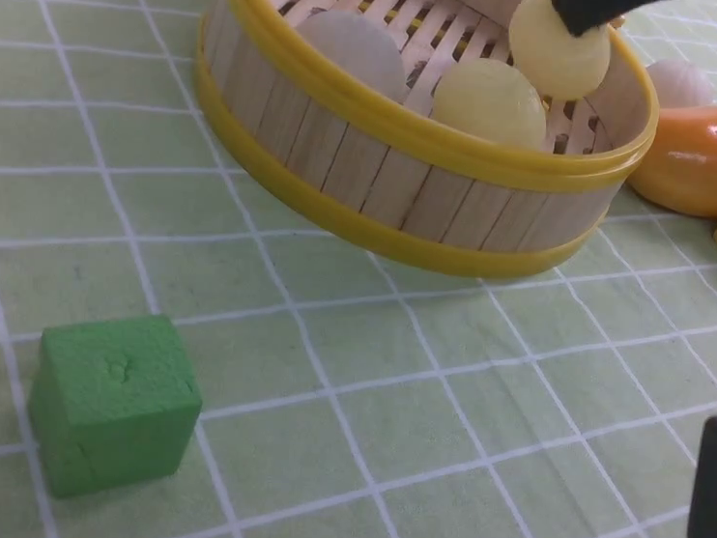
Question: Quick one: in the image, is the green cube @ x=116, y=394 right of the basket @ x=464, y=206 or left of it?
A: left
B: right
Answer: A

Question: Does the green cube @ x=116, y=394 exceed the width that fits between gripper fingers opened to 20 millimetres?
A: No
B: Yes
Answer: B

Question: Which direction, right or left, gets the green cube @ x=116, y=394 over to the yellow bun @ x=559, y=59?
A: left
B: right
Answer: B

Question: When the yellow bun is moved to the green cube @ x=116, y=394, is the motion up or down in the image?
A: down
B: up
Answer: A

Question: From what you can see on screen, is the basket @ x=464, y=206 up or down from the green cube @ x=116, y=394?
A: down
B: up
Answer: B

Question: Along the camera's depth axis, is the basket @ x=464, y=206 farther or closer than the green cube @ x=116, y=394?
A: closer
B: farther
Answer: B

Question: Does the yellow bun lie farther from the camera than the green cube @ x=116, y=394, or closer to it?
A: closer
B: farther
Answer: B

